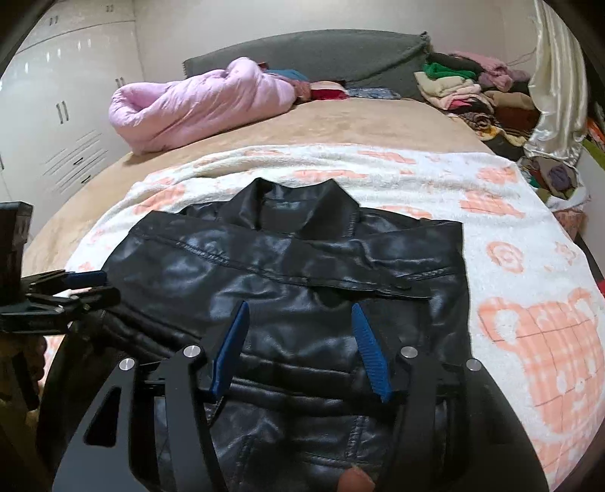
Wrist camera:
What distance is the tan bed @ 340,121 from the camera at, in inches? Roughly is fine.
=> 31 inches
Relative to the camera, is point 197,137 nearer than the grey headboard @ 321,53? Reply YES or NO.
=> YES
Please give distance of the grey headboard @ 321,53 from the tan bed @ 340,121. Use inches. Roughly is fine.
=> 46 inches
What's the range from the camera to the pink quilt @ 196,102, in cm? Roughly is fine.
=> 73 centimeters
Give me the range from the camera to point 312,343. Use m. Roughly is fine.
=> 0.16 meters
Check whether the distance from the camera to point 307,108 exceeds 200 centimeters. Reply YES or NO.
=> NO
